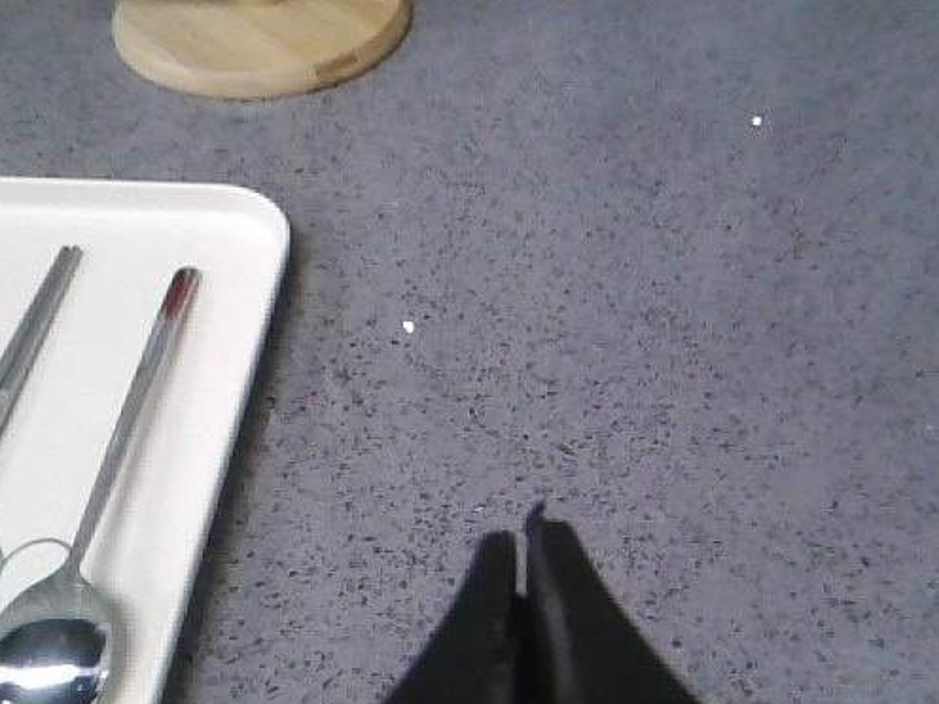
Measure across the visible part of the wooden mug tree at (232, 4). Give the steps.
Real size: about 15.0 cm
Opposite edges: (118, 4), (407, 4)
Size in pixels = 407 - 118 = 289 px
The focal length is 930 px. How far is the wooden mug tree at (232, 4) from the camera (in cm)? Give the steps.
Distance = focal length * real size / size in pixels = 930 * 15.0 / 289 = 48.3 cm
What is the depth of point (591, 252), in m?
0.385
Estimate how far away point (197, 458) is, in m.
0.310
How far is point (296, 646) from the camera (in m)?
0.270
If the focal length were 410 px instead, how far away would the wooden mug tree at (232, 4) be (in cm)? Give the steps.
Distance = focal length * real size / size in pixels = 410 * 15.0 / 289 = 21.3 cm
